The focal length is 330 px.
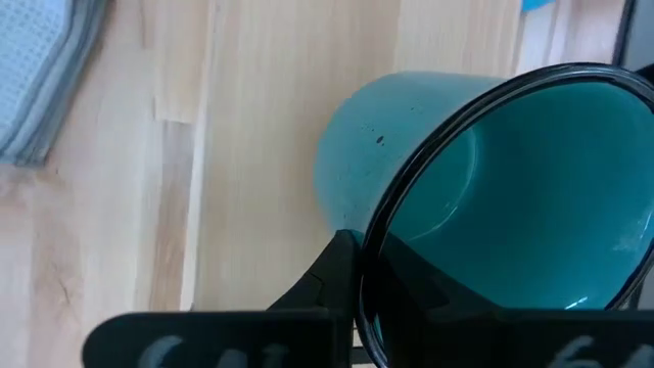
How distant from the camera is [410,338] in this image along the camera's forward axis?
2.51 inches

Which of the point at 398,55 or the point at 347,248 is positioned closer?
the point at 347,248

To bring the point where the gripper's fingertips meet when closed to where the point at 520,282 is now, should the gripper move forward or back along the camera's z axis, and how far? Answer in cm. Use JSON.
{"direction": "forward", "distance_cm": 3.3}

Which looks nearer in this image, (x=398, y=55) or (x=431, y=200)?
(x=431, y=200)

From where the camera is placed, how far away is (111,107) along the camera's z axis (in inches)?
12.00

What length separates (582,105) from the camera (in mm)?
115

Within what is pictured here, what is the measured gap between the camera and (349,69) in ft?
0.679

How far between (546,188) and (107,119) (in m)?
0.348

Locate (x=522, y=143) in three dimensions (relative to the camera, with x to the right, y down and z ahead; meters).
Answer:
(0.086, -0.020, 0.146)

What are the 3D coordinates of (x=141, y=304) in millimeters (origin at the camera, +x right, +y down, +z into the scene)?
(-190, 118, 331)

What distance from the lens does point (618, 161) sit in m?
0.121

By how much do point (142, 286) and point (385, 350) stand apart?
1.061ft

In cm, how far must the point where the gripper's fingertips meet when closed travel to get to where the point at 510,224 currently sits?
8.7

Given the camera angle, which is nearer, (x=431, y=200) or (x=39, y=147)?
(x=431, y=200)

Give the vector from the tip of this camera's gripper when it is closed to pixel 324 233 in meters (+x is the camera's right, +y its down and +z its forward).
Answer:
(-0.014, 0.010, 0.102)

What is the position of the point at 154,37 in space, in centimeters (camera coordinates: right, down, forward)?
(-16.4, -14.0, 30.6)

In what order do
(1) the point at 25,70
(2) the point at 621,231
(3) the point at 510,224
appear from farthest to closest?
(1) the point at 25,70
(3) the point at 510,224
(2) the point at 621,231

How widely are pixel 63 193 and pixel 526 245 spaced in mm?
371

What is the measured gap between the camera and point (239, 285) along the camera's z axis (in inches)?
7.97

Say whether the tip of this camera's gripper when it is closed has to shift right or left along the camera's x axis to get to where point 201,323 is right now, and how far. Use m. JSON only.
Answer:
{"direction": "left", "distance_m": 0.024}

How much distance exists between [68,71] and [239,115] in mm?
196

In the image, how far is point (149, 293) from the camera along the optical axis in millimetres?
331

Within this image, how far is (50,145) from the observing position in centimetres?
29.1

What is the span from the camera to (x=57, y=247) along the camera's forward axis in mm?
307

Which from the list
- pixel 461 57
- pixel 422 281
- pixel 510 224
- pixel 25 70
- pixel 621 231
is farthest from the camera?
pixel 25 70

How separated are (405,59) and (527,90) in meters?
0.141
